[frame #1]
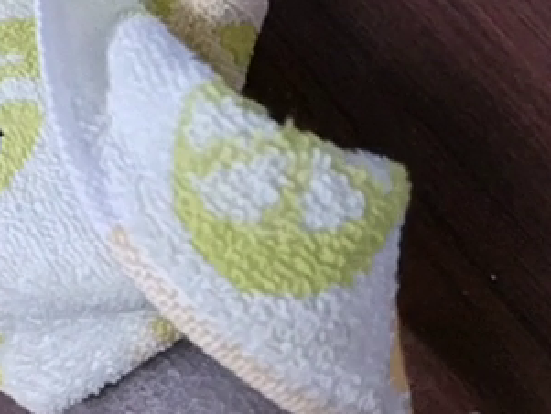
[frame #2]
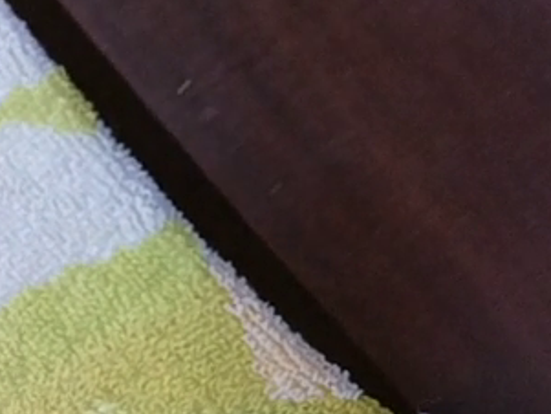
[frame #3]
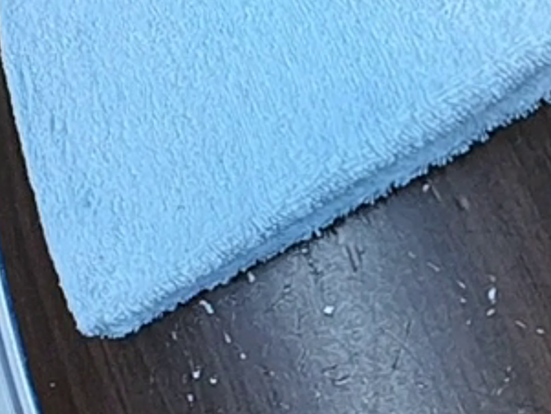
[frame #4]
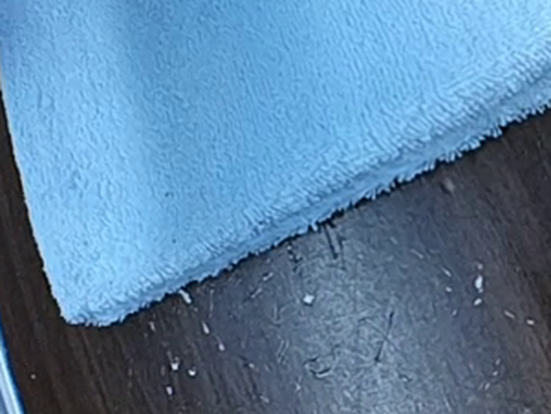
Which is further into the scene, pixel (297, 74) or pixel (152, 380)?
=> pixel (152, 380)
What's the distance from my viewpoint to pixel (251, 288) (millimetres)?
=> 189
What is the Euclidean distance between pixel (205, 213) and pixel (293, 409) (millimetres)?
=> 64
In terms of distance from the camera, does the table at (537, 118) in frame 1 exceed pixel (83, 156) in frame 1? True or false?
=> true
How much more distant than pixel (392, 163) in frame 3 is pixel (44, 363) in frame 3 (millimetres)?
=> 86
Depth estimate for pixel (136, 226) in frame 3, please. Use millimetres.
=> 213
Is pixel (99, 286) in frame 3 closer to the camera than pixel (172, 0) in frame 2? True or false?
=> false
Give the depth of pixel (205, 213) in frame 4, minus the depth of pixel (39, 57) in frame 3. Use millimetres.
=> -64
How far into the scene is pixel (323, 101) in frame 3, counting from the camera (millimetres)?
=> 180
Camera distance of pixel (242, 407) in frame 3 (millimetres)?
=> 203
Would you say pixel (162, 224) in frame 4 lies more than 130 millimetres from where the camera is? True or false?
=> true
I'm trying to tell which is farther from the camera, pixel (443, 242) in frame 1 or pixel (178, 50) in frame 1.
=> pixel (443, 242) in frame 1
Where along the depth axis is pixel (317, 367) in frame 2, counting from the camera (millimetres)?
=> 91
